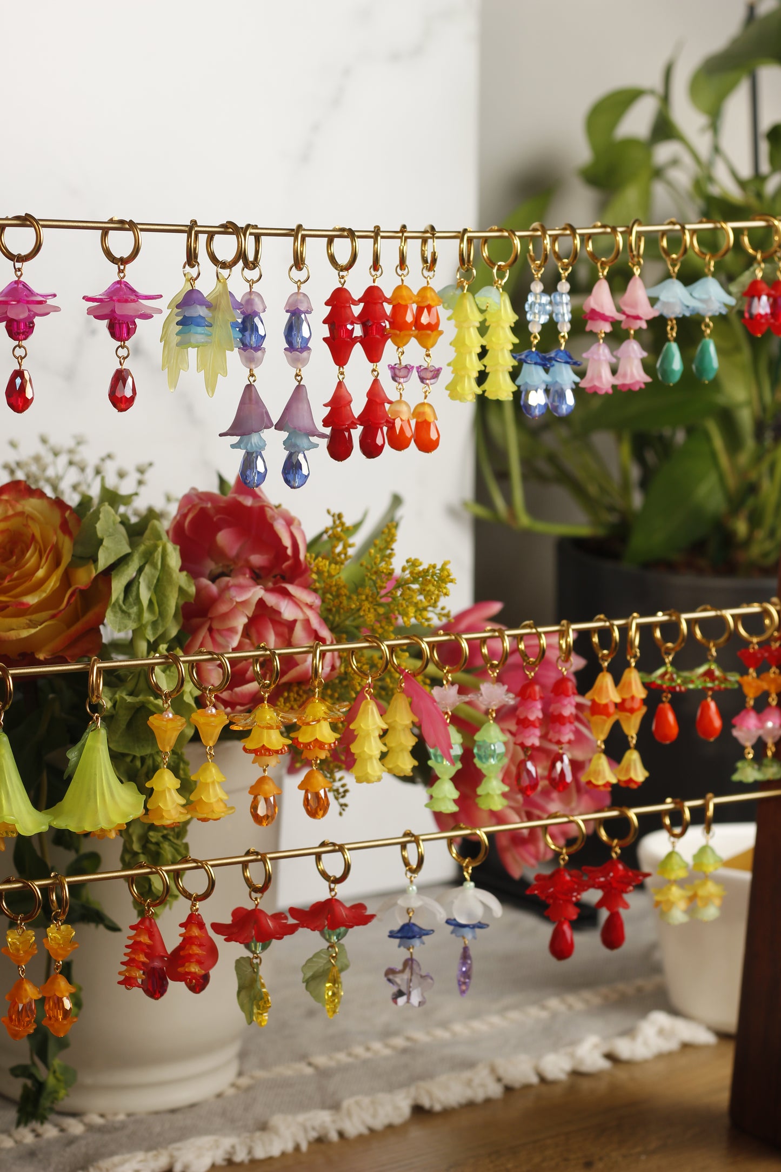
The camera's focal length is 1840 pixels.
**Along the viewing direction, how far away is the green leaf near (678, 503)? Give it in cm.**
About 99.6 centimeters.

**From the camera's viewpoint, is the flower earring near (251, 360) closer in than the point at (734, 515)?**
Yes.

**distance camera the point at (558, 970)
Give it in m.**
About 0.859 meters.

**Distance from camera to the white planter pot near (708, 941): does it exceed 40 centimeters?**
Yes.

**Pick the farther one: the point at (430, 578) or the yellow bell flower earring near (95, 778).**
The point at (430, 578).

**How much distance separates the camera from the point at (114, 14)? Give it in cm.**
About 82.5 centimeters.

